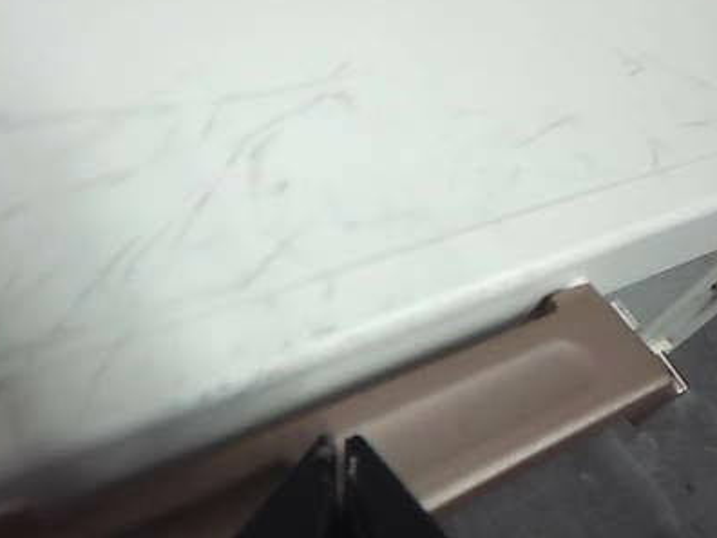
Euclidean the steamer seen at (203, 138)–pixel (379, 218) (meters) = 0.03
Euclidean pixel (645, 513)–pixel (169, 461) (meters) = 0.31
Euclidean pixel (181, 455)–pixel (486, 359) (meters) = 0.06
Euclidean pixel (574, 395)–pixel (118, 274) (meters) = 0.09
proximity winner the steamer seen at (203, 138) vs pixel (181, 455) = pixel (181, 455)
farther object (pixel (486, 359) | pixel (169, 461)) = pixel (486, 359)
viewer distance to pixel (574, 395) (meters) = 0.15
